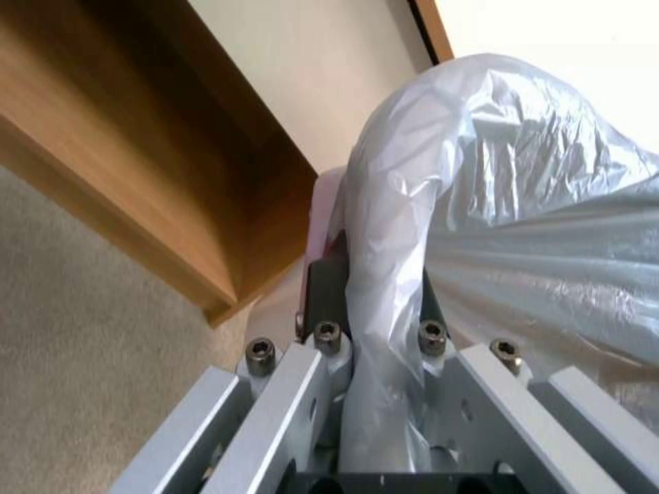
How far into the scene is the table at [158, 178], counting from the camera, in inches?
I'd say 18.0 inches.
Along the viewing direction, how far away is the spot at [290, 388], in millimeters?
About 78 millimeters from the camera.
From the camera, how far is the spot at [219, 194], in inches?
The depth is 21.9 inches.
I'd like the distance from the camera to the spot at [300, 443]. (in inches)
3.1 inches.
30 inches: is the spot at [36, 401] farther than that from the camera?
no
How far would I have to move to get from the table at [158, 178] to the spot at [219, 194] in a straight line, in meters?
I get 0.111 meters.
